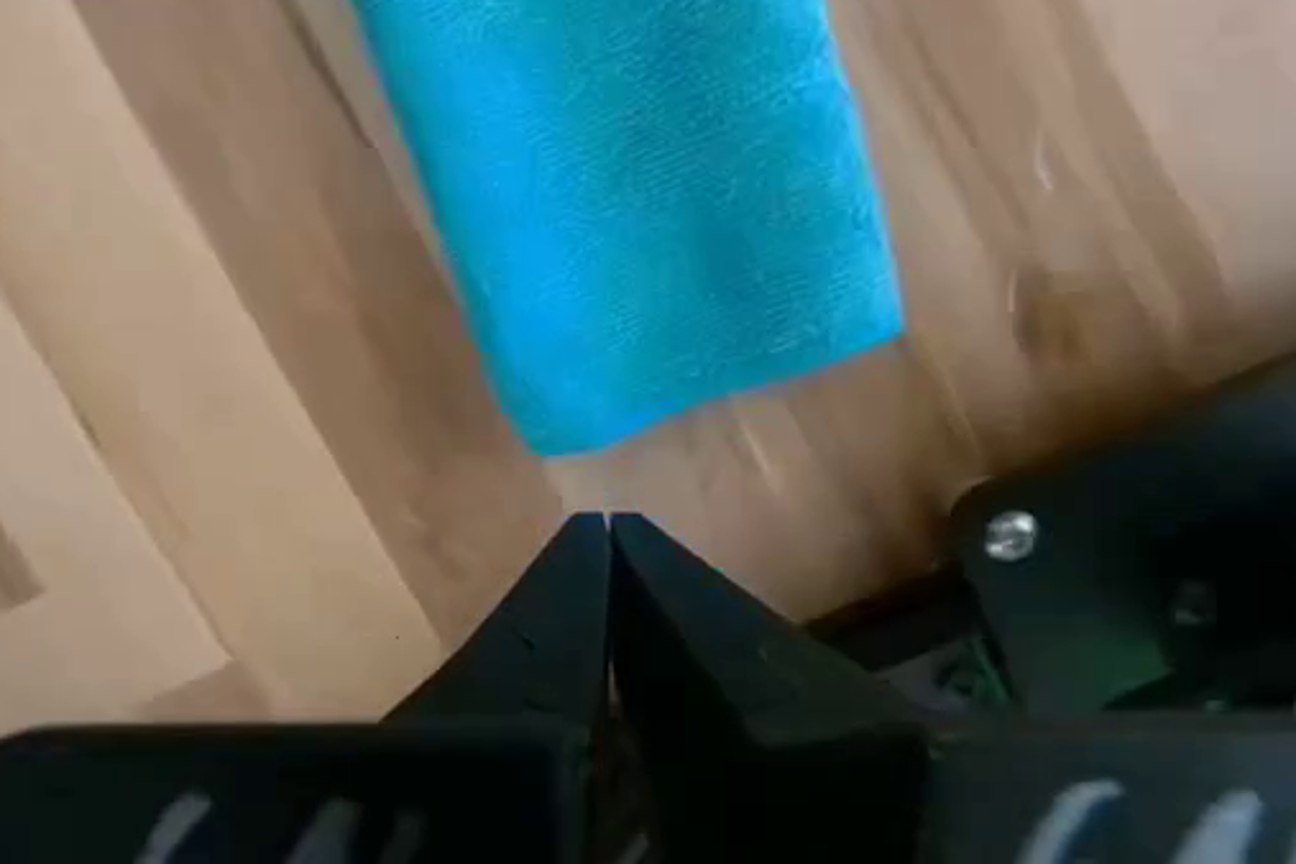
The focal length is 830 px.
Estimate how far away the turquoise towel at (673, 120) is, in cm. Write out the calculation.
Actual span ≈ 8.4 cm
Edge pixels: (433, 207), (837, 61)
Span in pixels = √((837 − 433)² + (207 − 61)²) = 430 px
Depth = focal length × actual span ÷ span in pixels = 830 × 8.4 ÷ 430 = 16.2 cm
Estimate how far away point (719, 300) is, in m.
0.170
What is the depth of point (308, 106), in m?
0.177
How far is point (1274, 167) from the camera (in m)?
0.165
